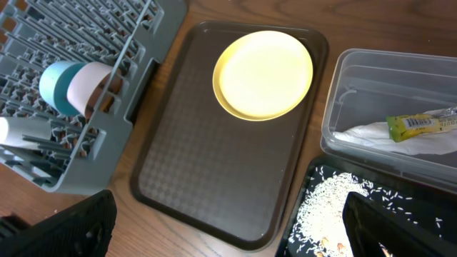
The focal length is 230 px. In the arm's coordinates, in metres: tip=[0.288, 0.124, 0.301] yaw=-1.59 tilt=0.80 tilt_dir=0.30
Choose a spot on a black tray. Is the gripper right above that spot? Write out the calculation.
Black tray: pixel (215, 168)
Going straight down, the gripper lands at: (285, 206)
Gap right in the image ≈ -0.121 m
Gap up in the image ≈ 0.066 m
Image right, in the arm's axes = (cos(yaw), sin(yaw)) = (cos(-1.59), sin(-1.59)) = (-0.019, -1.000)
Image up, in the arm's axes = (-sin(yaw), cos(yaw)) = (1.000, -0.019)
Move = gap right · image right + gap up · image up = -0.121 · (-0.019, -1.000) + 0.066 · (1.000, -0.019) = (0.068, 0.120) m
Target = tip + move = (0.288, 0.124) + (0.068, 0.120) = (0.356, 0.244) m
Distance to move = √(0.068² + 0.120²) = 0.138 m
Lined up (within 0.02 m)? 0.138 ≥ 0.02, so no
